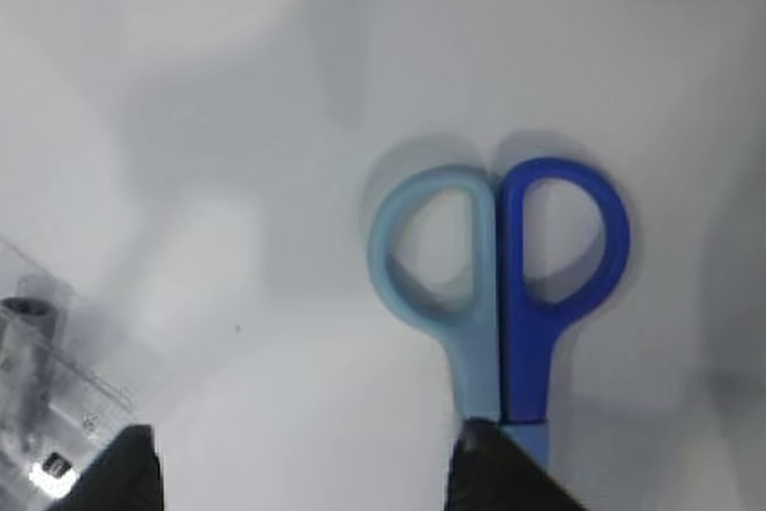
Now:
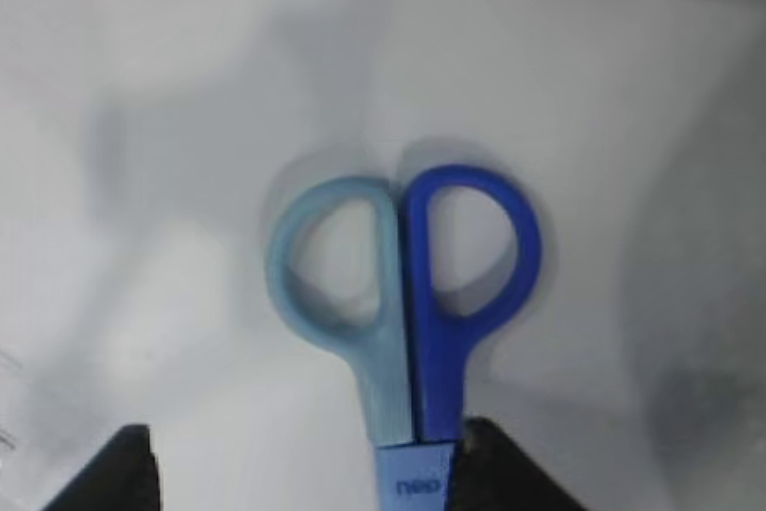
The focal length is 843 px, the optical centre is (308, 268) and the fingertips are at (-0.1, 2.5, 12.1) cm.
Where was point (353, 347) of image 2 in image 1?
[447, 330]
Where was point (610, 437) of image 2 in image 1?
[683, 427]
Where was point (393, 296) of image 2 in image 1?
[487, 283]
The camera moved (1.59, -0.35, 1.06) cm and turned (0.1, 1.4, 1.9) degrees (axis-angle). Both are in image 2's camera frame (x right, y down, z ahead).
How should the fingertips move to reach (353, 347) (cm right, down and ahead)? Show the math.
Match in image 1: (447, 330)
Lens distortion: small
Corrected for the turn = (447, 330) rotated by (-0.1, -1.4, -1.9) degrees = (428, 327)
Shift in x = 428 - 353 = 75 px
Pixels from centre = 428 - 308 = 120 px
Depth = (focal length × move right - pixels from centre × move ahead) / shift = (843 × 1.59 - 120 × 1.06) / 75 = (1340.37 - 127.2) / 75 = 1213.17 / 75 = 16.2 cm
Right of the camera = (x - centre x) × depth / focal length = (353 - 308) × 16.2 / 843 = 0.9 cm
Down from the camera = (y - centre y) × depth / focal length = (347 - 268) × 16.2 / 843 = 1.5 cm
From the fingertips = (right, down, depth) - fingertips = (0.9, 1.5, 16.2) - (-0.1, 2.5, 12.1) = (1.0, -1.0, 4.1) cm
Between the fingers? no
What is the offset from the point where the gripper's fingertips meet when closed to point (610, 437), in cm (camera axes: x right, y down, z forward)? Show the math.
Match in image 1: (683, 427)
Lens distortion: small
Corrected for the turn = (683, 427) rotated by (-0.1, -1.4, -1.9) degrees = (664, 415)
Shift in x = 664 - 610 = 54 px
Pixels from centre = 664 - 308 = 356 px
Depth = (focal length × move right - pixels from centre × move ahead) / shift = (843 × 1.59 - 356 × 1.06) / 54 = (1340.37 - 377.36) / 54 = 963.01 / 54 = 17.8 cm
Right of the camera = (x - centre x) × depth / focal length = (610 - 308) × 17.8 / 843 = 6.4 cm
Down from the camera = (y - centre y) × depth / focal length = (437 - 268) × 17.8 / 843 = 3.6 cm
From the fingertips = (right, down, depth) - fingertips = (6.4, 3.6, 17.8) - (-0.1, 2.5, 12.1) = (6.5, 1.1, 5.7) cm
Between the fingers? no
